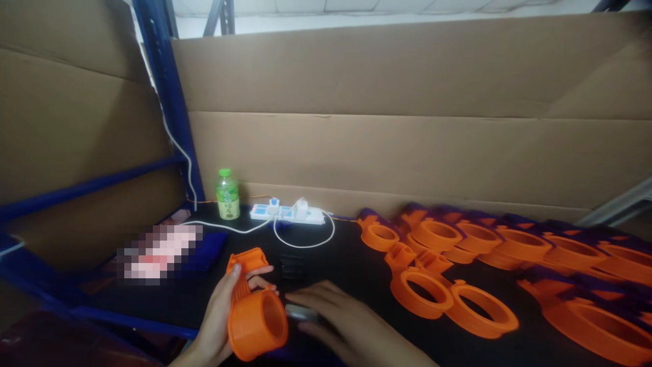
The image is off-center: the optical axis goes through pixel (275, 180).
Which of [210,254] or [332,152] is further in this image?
[332,152]

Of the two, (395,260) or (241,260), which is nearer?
(241,260)

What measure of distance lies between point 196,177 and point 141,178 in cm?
14.3

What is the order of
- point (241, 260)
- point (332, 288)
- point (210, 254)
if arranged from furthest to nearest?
point (210, 254)
point (241, 260)
point (332, 288)

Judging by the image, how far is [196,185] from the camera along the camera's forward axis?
0.56 metres

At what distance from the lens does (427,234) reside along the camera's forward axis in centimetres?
38.9

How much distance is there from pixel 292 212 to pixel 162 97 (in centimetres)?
52.6

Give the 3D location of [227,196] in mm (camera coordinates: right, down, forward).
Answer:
(-133, 59, 448)

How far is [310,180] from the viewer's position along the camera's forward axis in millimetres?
494

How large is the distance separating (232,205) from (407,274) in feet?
1.43

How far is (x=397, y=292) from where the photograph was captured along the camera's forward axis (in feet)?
0.97

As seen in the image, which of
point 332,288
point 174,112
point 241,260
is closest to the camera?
point 332,288

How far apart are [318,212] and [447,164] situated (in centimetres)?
37.9

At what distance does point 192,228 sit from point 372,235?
24.05 inches

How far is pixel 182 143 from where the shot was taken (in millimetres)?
455

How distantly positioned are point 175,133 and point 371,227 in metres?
0.62

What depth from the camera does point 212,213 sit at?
578 millimetres

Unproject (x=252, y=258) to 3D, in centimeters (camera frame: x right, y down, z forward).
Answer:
(-4.3, 18.5, 29.1)

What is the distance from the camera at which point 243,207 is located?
0.56 meters

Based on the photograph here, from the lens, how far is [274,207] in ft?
1.74

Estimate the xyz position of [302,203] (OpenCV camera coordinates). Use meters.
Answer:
(0.079, 0.093, 0.486)

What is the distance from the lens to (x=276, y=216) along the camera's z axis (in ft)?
1.63
